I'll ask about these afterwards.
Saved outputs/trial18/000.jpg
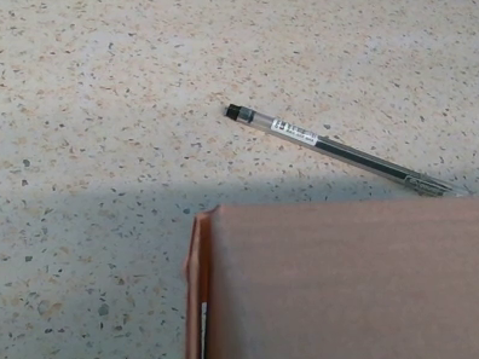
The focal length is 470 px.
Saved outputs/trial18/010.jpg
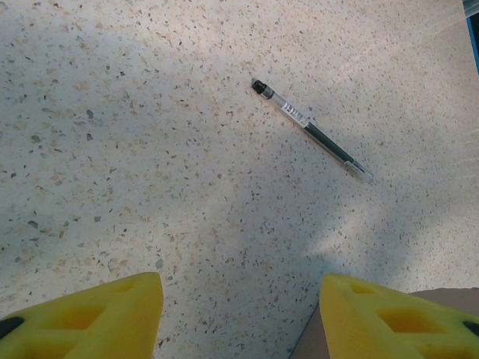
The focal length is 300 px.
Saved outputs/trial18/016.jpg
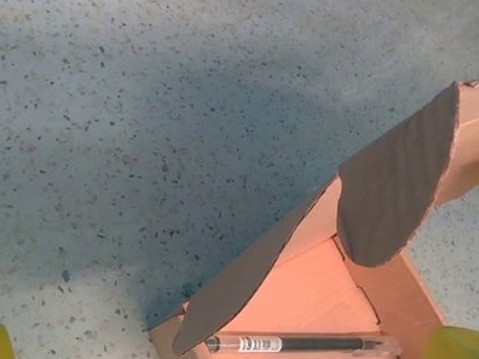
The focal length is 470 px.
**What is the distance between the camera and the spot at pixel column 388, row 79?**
Around 46.4 cm.

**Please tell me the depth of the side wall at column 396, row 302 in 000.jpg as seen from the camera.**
Around 7.1 cm.

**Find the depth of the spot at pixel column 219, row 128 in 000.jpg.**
Around 26.5 cm.

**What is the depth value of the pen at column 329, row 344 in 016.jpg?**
Around 27.2 cm.

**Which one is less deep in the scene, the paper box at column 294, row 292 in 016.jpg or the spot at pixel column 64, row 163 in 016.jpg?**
The spot at pixel column 64, row 163 in 016.jpg.

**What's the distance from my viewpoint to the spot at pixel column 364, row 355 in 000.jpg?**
Around 6.2 cm.

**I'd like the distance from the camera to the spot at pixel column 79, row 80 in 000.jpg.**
Around 26.2 cm.

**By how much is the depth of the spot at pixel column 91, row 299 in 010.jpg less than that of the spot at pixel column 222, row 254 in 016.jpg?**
19.5 cm.

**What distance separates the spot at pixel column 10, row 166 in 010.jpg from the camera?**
Around 12.6 cm.

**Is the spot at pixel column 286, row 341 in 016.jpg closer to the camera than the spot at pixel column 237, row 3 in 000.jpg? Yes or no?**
Yes.

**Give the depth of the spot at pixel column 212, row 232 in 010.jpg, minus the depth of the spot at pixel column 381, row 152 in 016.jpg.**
6.8 cm.

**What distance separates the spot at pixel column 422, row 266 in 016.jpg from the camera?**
Around 36.2 cm.

